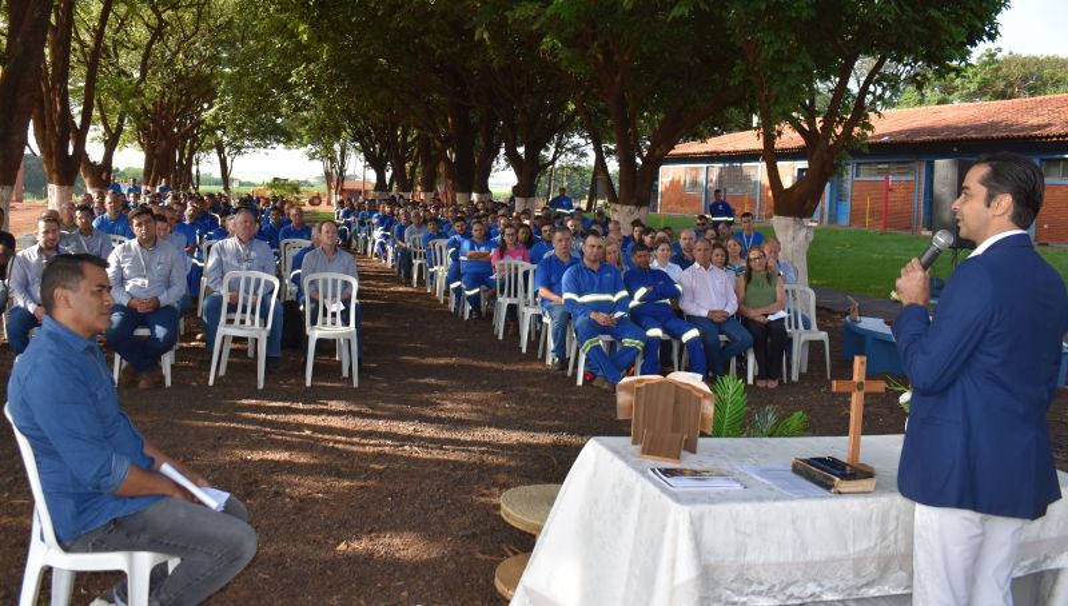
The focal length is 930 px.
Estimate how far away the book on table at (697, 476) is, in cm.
285.4
